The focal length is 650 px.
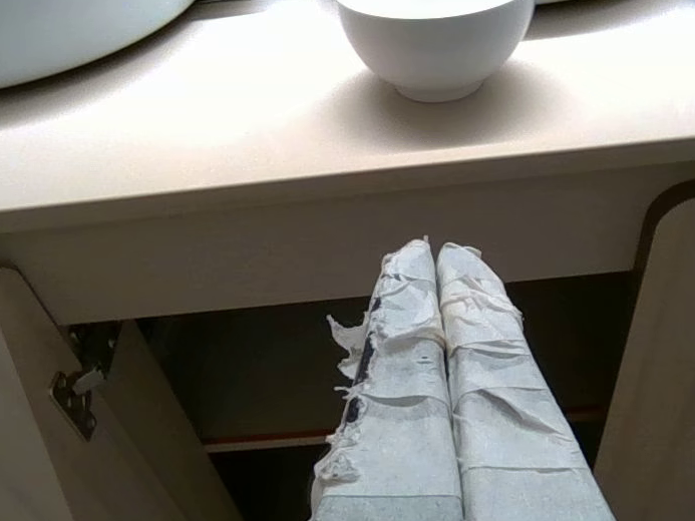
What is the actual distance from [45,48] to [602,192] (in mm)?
373

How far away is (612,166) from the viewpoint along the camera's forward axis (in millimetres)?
343

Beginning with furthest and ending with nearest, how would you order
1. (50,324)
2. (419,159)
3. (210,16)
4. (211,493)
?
(211,493) → (210,16) → (50,324) → (419,159)

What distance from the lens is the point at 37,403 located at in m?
0.42

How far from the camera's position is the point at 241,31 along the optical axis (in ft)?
1.66

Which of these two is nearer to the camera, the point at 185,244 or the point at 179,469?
the point at 185,244

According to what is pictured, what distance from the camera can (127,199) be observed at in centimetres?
35.7

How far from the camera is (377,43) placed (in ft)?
1.16

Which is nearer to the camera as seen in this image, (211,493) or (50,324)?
(50,324)

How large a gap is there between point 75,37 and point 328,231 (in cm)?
23.8

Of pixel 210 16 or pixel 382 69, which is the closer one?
pixel 382 69

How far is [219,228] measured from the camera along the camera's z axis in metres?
0.37

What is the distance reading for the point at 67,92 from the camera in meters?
0.47

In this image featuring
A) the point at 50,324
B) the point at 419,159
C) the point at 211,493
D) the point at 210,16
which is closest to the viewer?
the point at 419,159

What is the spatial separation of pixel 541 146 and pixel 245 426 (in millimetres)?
529

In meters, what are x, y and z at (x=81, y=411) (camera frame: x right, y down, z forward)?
(-0.189, 0.108, 0.466)

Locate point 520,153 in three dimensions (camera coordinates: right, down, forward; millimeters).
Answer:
(90, -55, 339)

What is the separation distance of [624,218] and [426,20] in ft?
0.53

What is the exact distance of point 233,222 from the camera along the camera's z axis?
370mm

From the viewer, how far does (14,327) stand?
40.0 centimetres

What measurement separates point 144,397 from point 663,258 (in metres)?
0.43

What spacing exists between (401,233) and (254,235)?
0.09 metres

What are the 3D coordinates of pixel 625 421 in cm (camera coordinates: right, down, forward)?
(22.5, 13.0, 50.9)
